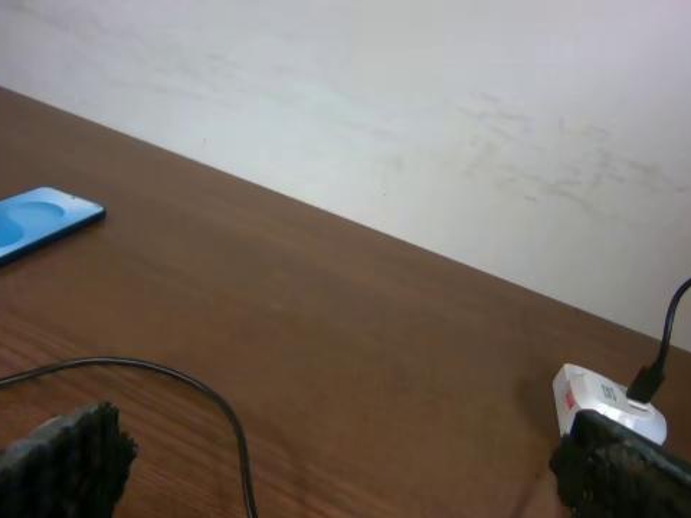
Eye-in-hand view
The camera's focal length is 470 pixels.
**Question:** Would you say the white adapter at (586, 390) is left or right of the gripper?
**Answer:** right

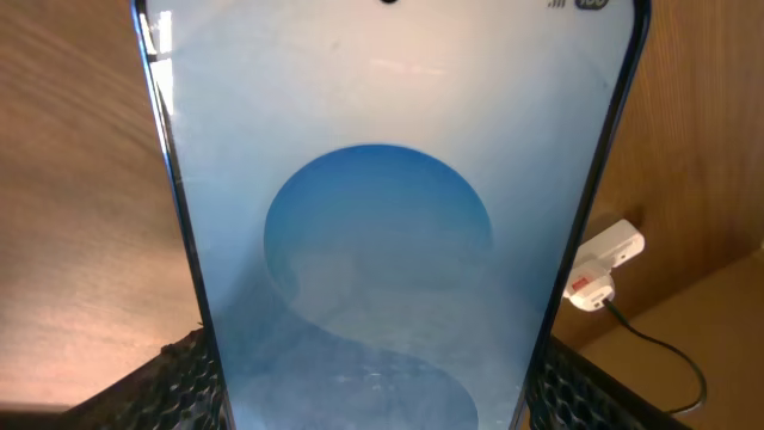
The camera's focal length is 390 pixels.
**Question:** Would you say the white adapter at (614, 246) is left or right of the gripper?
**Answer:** right

